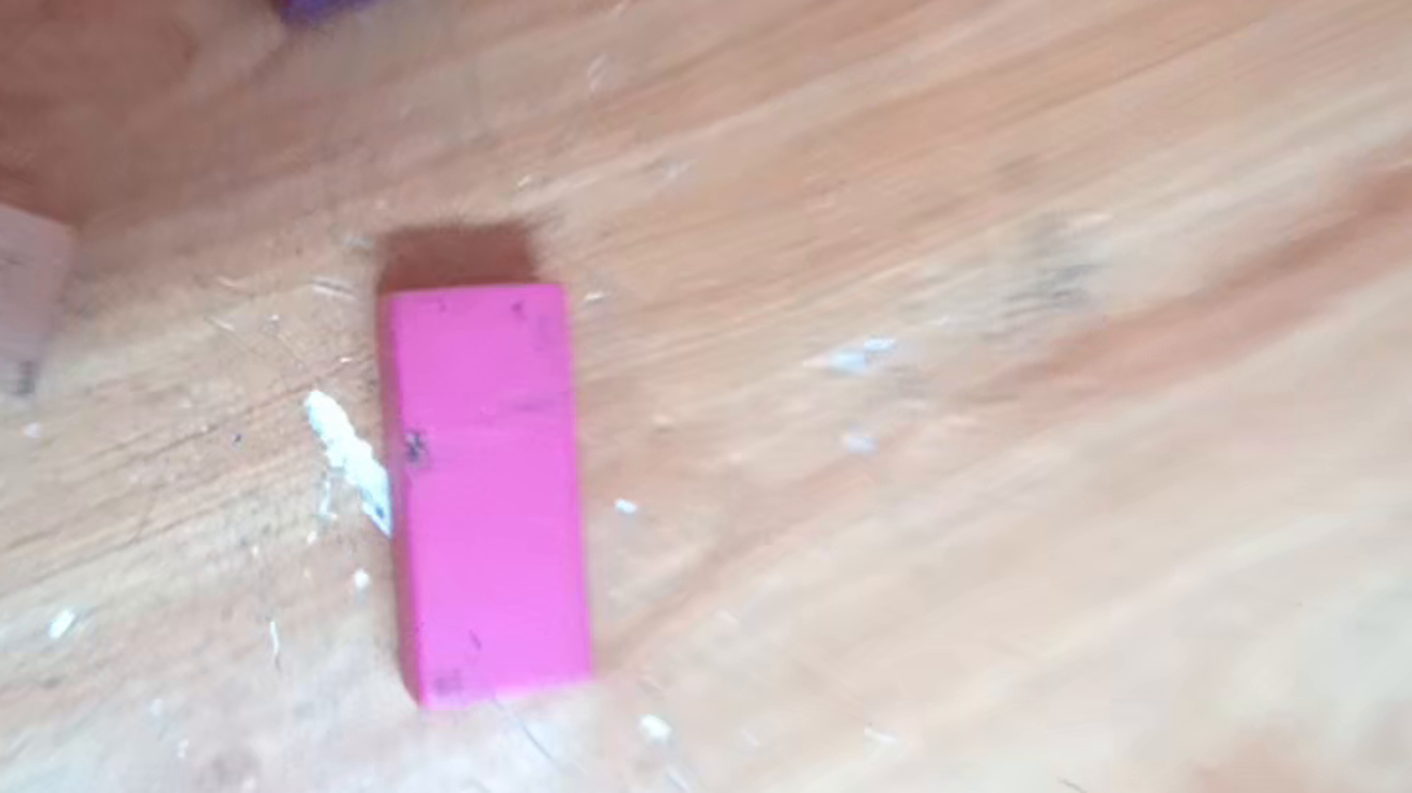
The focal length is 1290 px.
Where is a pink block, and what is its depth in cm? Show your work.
Location: (485, 496)
Edges: (472, 286), (500, 696)
Size in the image = √((500 − 472)² + (696 − 286)²) = 411 px
Physical size ≈ 6.4 cm
Distance from the camera = focal length × physical size / size in the image = 1290 × 6.4 / 411 = 20.1 cm
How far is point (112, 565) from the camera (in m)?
0.201
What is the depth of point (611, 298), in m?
0.232
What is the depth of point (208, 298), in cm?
20.7
